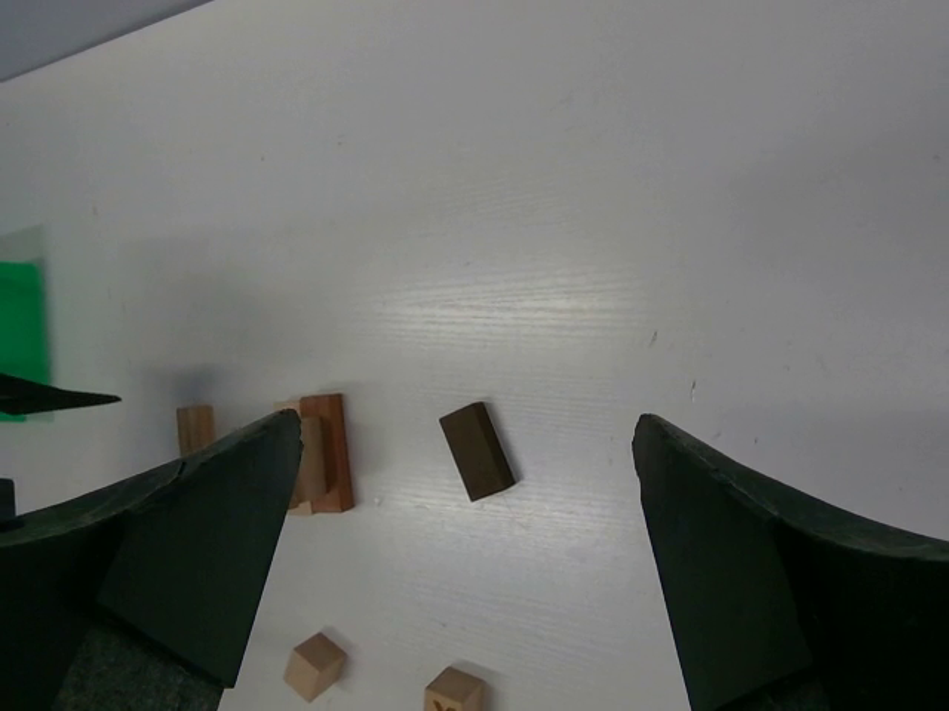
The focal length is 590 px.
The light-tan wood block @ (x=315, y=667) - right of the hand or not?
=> no
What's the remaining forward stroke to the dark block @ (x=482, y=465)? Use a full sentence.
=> Moving straight along its axis, the tool tip reaches the level of the dark block @ (x=482, y=465) after 4.2 in.
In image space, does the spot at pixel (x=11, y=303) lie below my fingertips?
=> No.
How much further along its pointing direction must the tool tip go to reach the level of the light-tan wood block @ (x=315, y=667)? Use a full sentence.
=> Along where the gripper points, the separation between its tips and the light-tan wood block @ (x=315, y=667) is 0.5 in.
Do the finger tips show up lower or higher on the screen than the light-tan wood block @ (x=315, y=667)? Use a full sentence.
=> The finger tips are higher in the image.
